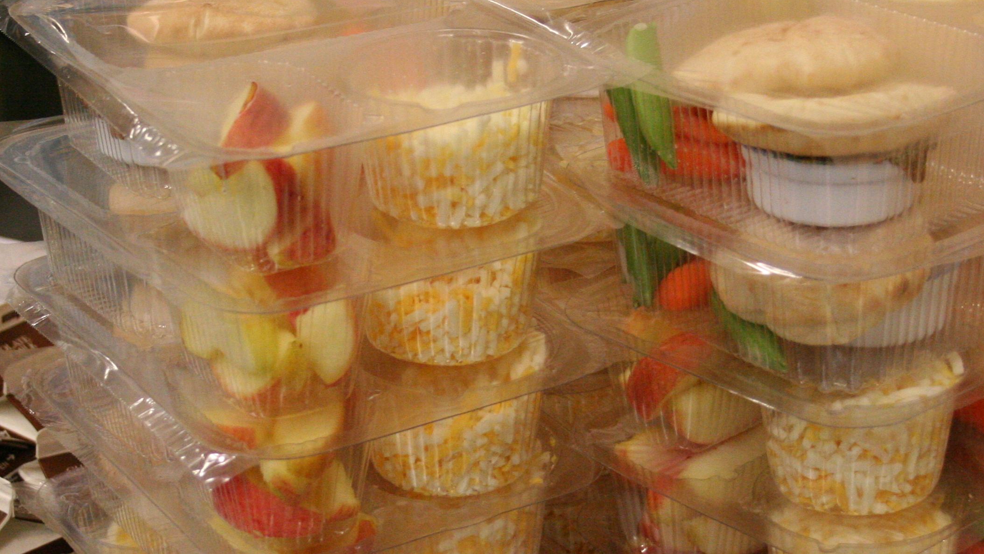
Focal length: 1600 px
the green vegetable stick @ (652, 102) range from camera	621 millimetres.
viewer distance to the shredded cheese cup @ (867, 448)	629 millimetres.
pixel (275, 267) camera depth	595 millimetres.
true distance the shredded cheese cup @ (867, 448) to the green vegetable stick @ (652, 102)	160 millimetres.
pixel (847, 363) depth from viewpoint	611 millimetres.
